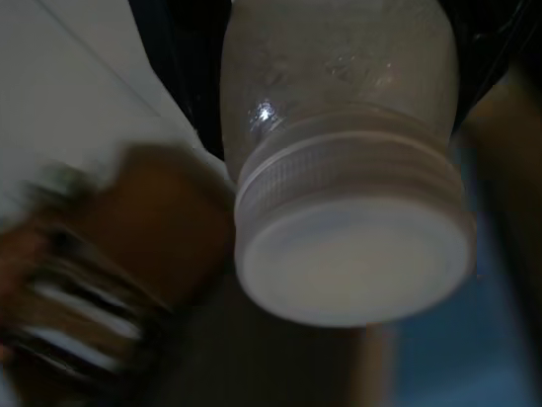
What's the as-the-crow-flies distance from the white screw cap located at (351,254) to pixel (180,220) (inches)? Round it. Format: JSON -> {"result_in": 34}
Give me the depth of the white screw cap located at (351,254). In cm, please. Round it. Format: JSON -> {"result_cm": 6}
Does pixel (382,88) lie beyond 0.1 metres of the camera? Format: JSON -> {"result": false}
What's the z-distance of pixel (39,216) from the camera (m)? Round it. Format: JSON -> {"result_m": 0.89}
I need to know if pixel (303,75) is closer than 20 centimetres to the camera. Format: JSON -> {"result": true}
